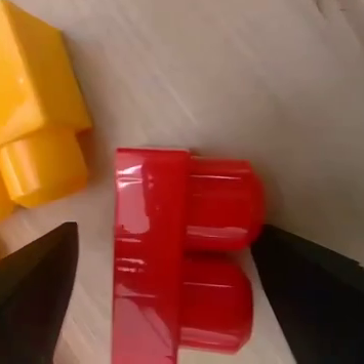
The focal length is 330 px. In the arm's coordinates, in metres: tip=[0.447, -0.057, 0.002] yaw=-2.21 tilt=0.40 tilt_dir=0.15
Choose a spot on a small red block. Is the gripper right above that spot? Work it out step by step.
Small red block: at (180, 255)
Where the gripper would land: (171, 240)
Offset right in the picture ~ 0.007 m
Offset up in the picture ~ 0.001 m
Picture right, in the arm's axes = (cos(yaw), sin(yaw)) = (cos(-2.21), sin(-2.21)) = (-0.597, -0.803)
Picture up, in the arm's axes = (-sin(yaw), cos(yaw)) = (0.803, -0.597)
Move = offset right * picture right + offset up * picture up = 0.007 * (-0.597, -0.803) + 0.001 * (0.803, -0.597) = (-0.003, -0.006) m
Target = tip + move = (0.447, -0.057) + (-0.003, -0.006) = (0.444, -0.063) m
Length of the move = sqrt((-0.003)**2 + (-0.006)**2) = 0.007 m
Lined up (within 0.02 m)? 0.007 < 0.02, so yes
